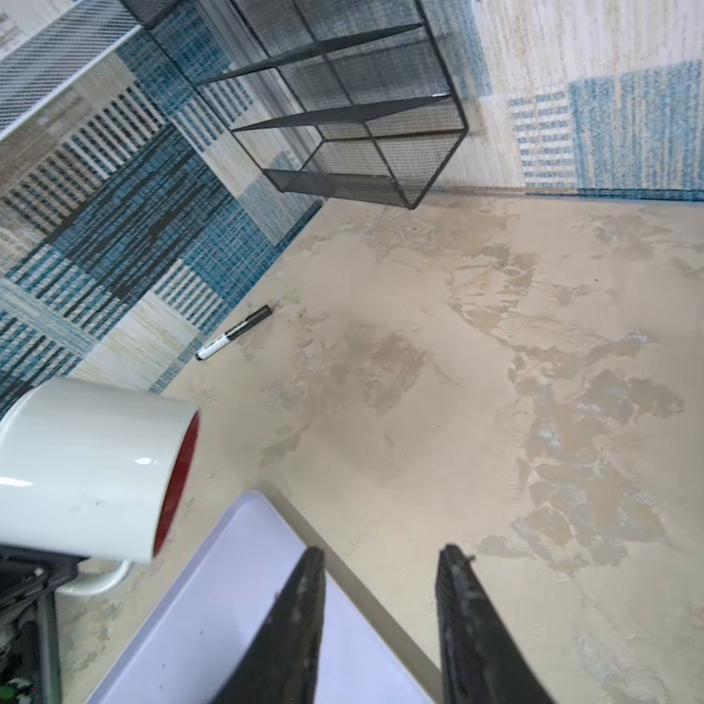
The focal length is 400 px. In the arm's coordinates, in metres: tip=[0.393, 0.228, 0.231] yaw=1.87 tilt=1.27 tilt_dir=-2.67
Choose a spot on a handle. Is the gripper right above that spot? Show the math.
Handle: pixel (88, 585)
Going straight down, the gripper lands at: (548, 675)
Error right in the picture ≈ -0.225 m
Error up in the picture ≈ 0.038 m
Picture right, in the arm's axes = (cos(yaw), sin(yaw)) = (cos(1.87), sin(1.87)) = (-0.295, 0.956)
Picture up, in the arm's axes = (-sin(yaw), cos(yaw)) = (-0.956, -0.295)
Move = error right × picture right + error up × picture up = -0.225 × (-0.295, 0.956) + 0.038 × (-0.956, -0.295) = (0.030, -0.226) m
Goal = tip + move = (0.393, 0.228) + (0.030, -0.226) = (0.423, 0.002) m
Distance to move = √(0.030² + (-0.226)²) = 0.228 m
Lined up (within 0.02 m)? 0.228 ≥ 0.02, so no
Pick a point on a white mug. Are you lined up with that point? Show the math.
White mug: pixel (80, 477)
Going straight down, the gripper lands at: (548, 675)
Error right in the picture ≈ -0.160 m
Error up in the picture ≈ 0.060 m
Picture right, in the arm's axes = (cos(yaw), sin(yaw)) = (cos(1.87), sin(1.87)) = (-0.295, 0.956)
Picture up, in the arm's axes = (-sin(yaw), cos(yaw)) = (-0.956, -0.295)
Move = error right × picture right + error up × picture up = -0.160 × (-0.295, 0.956) + 0.060 × (-0.956, -0.295) = (-0.010, -0.171) m
Goal = tip + move = (0.393, 0.228) + (-0.010, -0.171) = (0.383, 0.057) m
Distance to move = √((-0.010)² + (-0.171)²) = 0.171 m
Lined up (within 0.02 m)? 0.171 ≥ 0.02, so no
